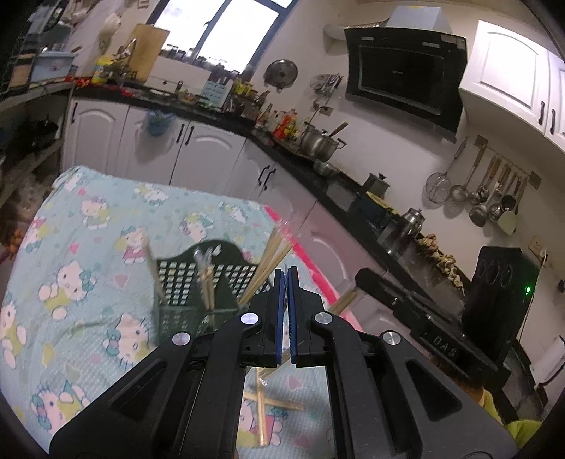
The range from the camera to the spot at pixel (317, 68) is 171 centimetres.
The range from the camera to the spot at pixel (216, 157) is 135 centimetres.
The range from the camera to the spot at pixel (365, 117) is 130 centimetres.
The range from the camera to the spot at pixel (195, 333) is 28 centimetres.
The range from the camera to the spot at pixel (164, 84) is 127 centimetres.
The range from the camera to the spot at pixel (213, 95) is 151 centimetres.
